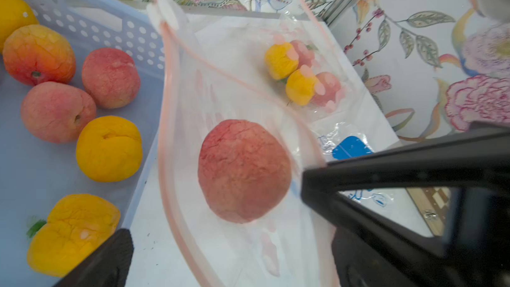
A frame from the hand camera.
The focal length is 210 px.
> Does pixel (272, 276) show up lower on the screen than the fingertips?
Yes.
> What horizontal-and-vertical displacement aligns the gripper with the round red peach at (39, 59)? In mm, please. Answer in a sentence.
I'd say 202 millimeters left and 44 millimeters up.
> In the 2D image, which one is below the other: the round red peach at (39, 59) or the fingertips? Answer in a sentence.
In the 2D image, the fingertips are below the round red peach at (39, 59).
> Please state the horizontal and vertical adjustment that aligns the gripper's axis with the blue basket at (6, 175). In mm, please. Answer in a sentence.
You'd move 224 millimeters left and 50 millimeters down.
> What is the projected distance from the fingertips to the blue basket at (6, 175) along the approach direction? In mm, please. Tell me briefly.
Looks like 100 millimeters.
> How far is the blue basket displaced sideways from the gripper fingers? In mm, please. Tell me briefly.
Approximately 224 millimeters left.
